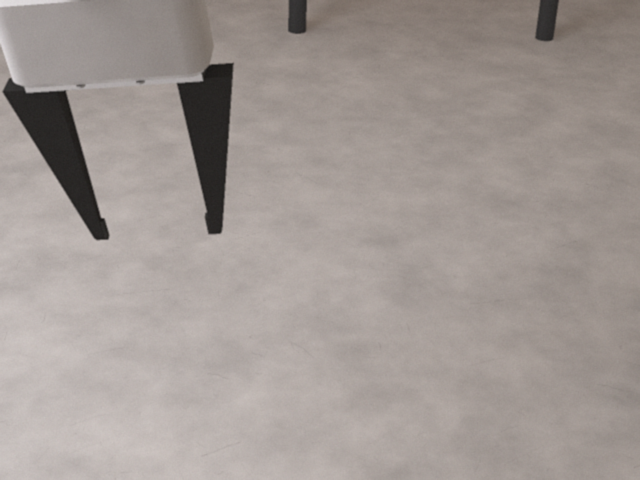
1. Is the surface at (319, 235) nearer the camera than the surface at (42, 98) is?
no
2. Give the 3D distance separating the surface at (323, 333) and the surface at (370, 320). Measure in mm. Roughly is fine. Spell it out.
forty-eight millimetres
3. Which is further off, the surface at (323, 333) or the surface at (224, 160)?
the surface at (323, 333)
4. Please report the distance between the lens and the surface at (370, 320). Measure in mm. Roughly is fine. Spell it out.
nine hundred fifty-eight millimetres
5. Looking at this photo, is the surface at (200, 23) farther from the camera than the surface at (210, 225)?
no
